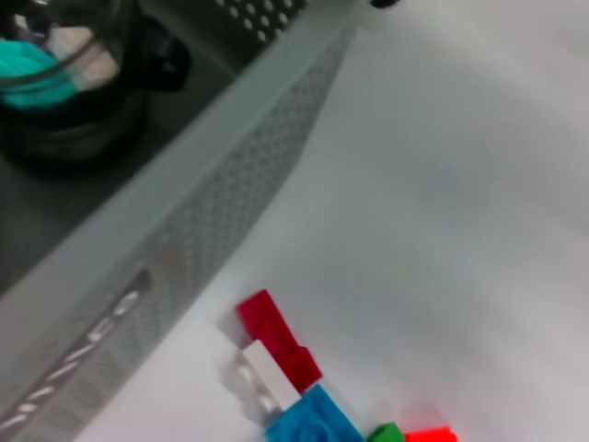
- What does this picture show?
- A gray perforated bin sits on a white surface beside a few colorful toy bricks, with a clear container inside the bin.
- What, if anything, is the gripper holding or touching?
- No gripper can be clearly seen holding or touching anything.
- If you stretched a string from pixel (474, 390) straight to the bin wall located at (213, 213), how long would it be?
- 16.7 cm
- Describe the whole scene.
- A gray plastic bin with small holes in its sides fills the left part of the view, and a clear container with teal and pale items is inside it. On the white surface next to the bin, red, white, blue and green toy bricks lie near the bottom edge. The picture is somewhat blurry.
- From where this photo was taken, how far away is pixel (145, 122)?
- 29.0 cm
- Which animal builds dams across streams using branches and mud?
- The beaver builds dams across streams.
